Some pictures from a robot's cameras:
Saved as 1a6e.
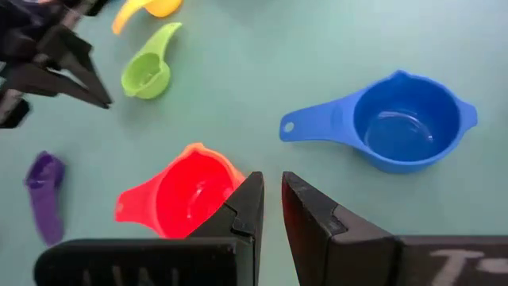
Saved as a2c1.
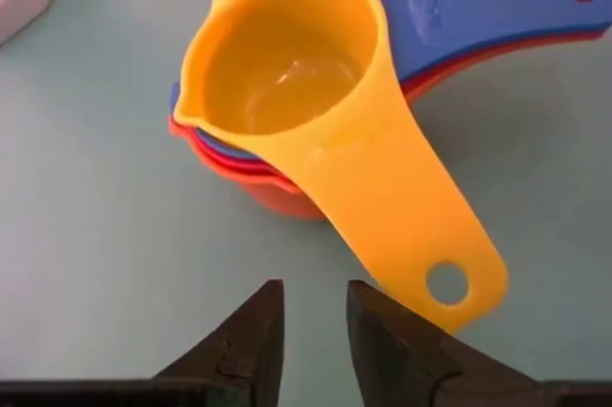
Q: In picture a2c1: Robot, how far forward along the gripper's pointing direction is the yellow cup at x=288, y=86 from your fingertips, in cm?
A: 8.0 centimetres
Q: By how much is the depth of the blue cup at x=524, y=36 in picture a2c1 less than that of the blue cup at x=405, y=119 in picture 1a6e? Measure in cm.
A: 9.9 centimetres
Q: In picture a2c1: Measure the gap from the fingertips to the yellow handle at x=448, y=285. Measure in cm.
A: 6.4 centimetres
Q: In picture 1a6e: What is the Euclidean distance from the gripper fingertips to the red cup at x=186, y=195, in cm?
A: 14.3 centimetres
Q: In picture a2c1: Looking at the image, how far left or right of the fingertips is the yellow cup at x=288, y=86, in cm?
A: Left 0.7 centimetres
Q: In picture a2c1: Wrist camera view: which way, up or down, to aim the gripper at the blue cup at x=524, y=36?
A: Up
